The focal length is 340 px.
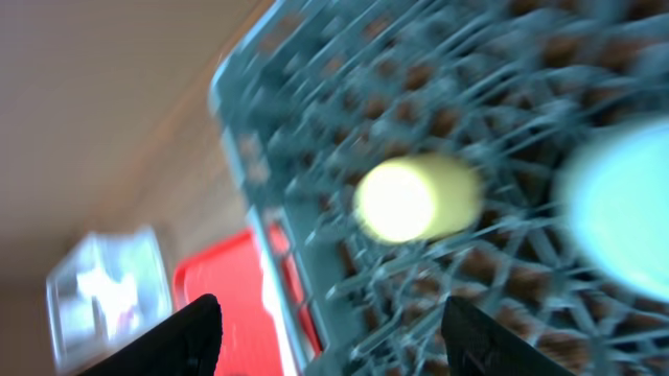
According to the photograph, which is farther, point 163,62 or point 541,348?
point 163,62

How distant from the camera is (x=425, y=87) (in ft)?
1.077

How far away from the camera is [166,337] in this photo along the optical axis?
0.219 ft

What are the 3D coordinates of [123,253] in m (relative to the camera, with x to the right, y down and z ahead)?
(-0.394, 0.126, 0.639)

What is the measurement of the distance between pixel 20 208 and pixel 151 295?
1.330ft

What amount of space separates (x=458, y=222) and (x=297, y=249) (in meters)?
0.170

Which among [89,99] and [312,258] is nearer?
[312,258]

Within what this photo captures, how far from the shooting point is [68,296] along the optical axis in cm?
75.4

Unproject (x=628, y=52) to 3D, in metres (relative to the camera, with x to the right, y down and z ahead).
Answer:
(0.208, -0.094, 0.235)

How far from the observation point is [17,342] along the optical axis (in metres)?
0.847

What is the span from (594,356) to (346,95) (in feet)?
1.048

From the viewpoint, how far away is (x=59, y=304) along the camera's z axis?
0.738m

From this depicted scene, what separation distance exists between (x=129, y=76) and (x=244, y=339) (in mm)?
442

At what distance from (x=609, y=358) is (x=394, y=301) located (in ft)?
0.559

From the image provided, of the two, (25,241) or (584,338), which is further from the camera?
(25,241)

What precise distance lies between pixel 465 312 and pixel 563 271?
0.779 feet

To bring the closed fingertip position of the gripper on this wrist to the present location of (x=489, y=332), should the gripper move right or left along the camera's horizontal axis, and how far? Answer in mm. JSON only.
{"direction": "right", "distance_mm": 33}

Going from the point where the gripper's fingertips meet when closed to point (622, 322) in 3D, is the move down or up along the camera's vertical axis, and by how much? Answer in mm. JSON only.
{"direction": "down", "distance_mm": 62}

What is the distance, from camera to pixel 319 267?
14.50 inches

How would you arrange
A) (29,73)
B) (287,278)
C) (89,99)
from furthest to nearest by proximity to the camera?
(89,99)
(29,73)
(287,278)

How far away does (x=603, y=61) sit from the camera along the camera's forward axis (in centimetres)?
24.4

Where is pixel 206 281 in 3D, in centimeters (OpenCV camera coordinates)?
(-20.5, 15.5, 55.6)

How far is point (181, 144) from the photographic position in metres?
0.604

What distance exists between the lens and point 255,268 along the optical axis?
0.485 meters

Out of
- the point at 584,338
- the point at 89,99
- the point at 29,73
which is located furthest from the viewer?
the point at 89,99

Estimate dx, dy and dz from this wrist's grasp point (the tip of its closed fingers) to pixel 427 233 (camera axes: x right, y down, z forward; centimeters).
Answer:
(6.6, -0.3, 13.9)

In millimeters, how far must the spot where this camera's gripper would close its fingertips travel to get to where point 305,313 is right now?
262
